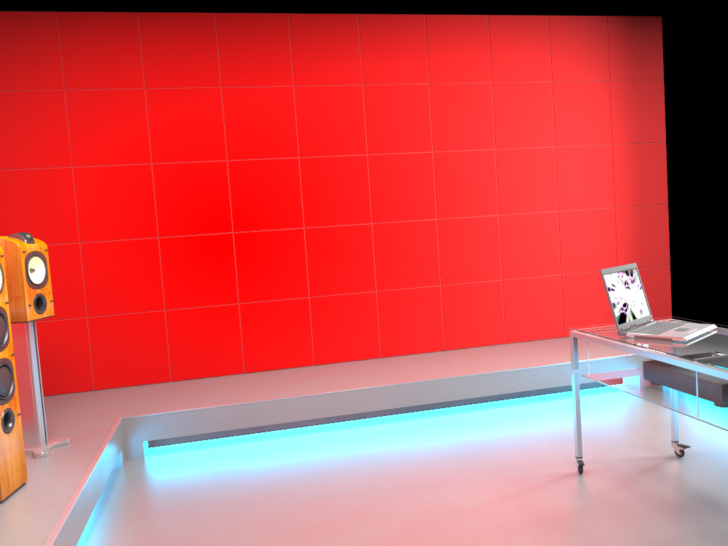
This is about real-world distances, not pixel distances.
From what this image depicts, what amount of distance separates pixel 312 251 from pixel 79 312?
1.62 metres

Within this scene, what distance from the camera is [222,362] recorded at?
4.43 m

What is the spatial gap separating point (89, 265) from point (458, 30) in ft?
10.2

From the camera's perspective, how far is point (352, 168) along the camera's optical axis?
4562mm

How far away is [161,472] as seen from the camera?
11.0ft

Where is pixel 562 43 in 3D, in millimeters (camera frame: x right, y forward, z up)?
(1535, 4870, 1776)

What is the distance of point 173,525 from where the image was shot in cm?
271

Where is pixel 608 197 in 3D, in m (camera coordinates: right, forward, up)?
(1.95, 5.03, 0.60)

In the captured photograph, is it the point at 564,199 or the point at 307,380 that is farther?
the point at 564,199

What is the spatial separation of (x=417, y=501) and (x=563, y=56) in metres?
3.65

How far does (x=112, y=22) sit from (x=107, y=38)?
108mm

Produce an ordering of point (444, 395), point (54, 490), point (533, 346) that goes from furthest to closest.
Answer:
point (533, 346)
point (444, 395)
point (54, 490)

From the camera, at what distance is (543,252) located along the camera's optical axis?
4931 millimetres

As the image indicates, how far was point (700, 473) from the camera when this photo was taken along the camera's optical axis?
2881 millimetres

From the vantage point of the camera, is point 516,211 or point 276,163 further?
point 516,211

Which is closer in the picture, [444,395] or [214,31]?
[444,395]

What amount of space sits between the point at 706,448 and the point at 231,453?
2506mm

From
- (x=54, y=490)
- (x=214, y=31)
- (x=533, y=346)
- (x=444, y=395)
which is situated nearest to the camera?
(x=54, y=490)

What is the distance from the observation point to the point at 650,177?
16.7ft

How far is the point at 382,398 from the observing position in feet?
12.7

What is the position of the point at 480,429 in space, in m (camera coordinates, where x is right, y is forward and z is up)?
(0.69, 3.70, -0.92)

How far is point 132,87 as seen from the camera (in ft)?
13.8

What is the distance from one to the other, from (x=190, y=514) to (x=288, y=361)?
5.88 feet
